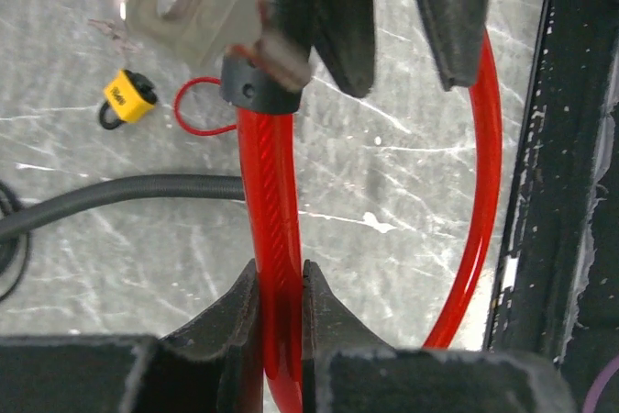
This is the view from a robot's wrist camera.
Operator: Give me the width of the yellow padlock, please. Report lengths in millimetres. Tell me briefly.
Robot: Just about 48 millimetres.
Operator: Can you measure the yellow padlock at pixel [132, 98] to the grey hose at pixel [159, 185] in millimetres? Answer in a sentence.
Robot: It's about 95 millimetres.
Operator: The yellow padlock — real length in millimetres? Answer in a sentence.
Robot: My estimate is 73 millimetres.
